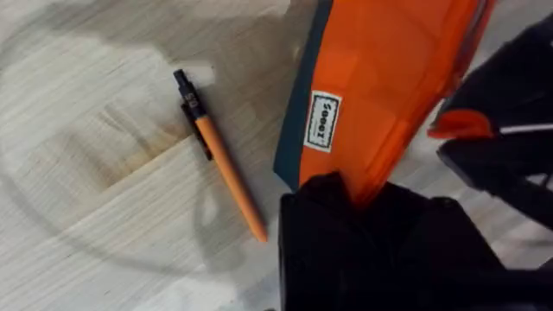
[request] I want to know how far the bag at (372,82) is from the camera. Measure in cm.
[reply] 17.0cm
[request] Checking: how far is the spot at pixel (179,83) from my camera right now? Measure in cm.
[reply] 20.6cm
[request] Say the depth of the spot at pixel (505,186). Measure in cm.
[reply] 11.4cm
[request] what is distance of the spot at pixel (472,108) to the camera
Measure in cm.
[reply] 11.8cm
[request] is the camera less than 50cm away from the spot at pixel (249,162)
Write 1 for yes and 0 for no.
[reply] 1
